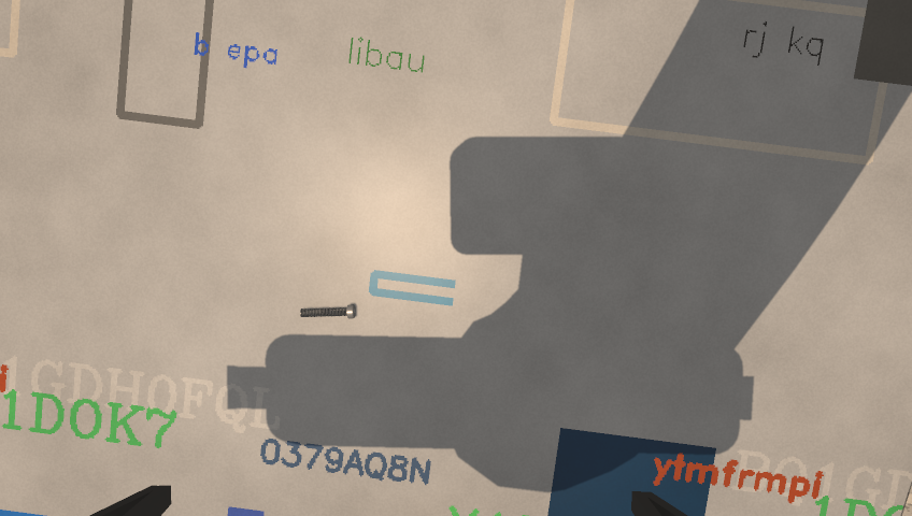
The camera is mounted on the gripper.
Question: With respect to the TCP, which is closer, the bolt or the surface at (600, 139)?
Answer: The nearer one: the bolt.

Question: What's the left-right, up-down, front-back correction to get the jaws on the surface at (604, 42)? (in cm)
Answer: Estimate: 5.9cm right, 11.3cm up and 7.2cm forward.

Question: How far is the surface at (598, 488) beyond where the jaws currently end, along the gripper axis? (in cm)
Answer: Still 7.0cm.

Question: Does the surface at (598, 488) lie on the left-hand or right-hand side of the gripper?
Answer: Confirmed: right.

